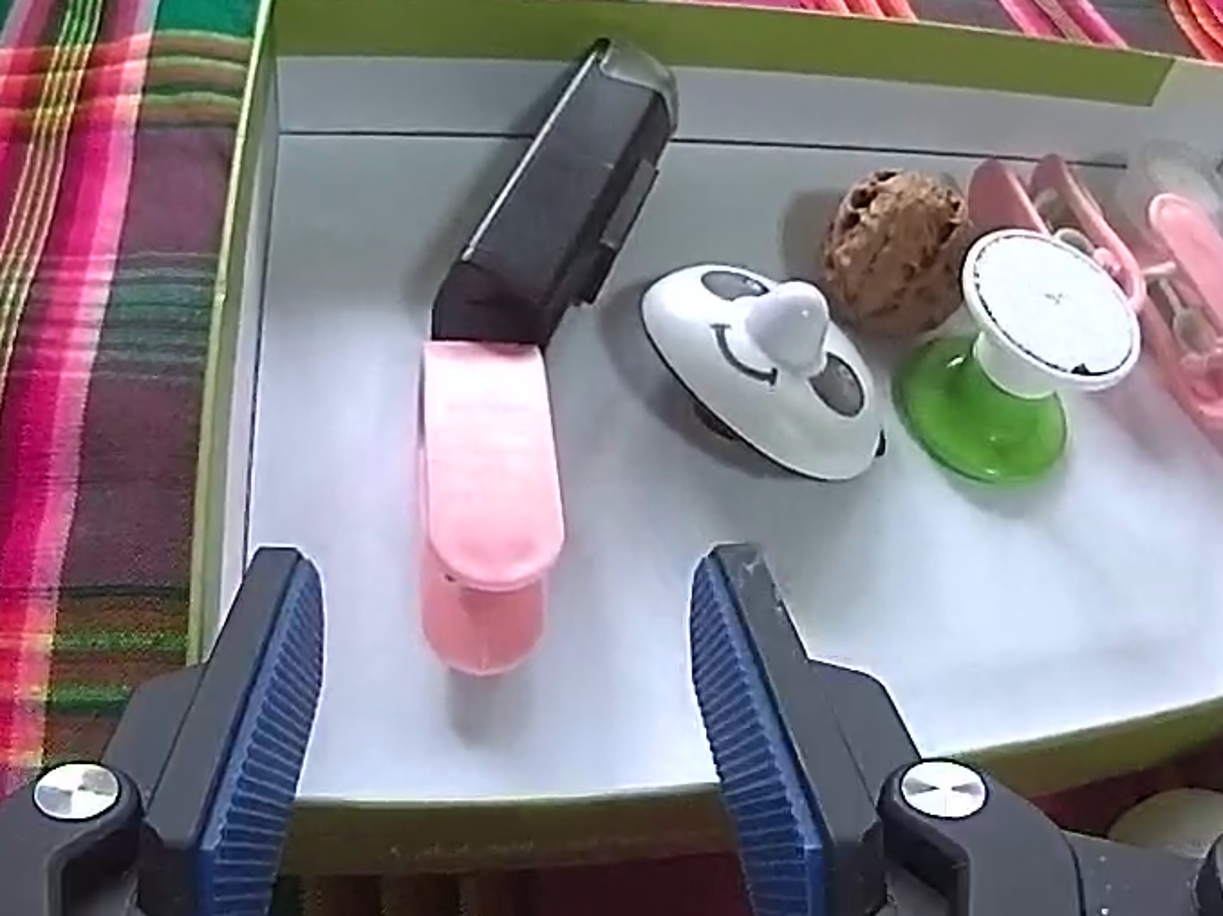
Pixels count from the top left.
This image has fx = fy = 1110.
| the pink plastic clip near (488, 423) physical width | 2 cm |
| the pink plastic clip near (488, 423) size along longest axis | 5 cm |
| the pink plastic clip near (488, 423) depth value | 15 cm |
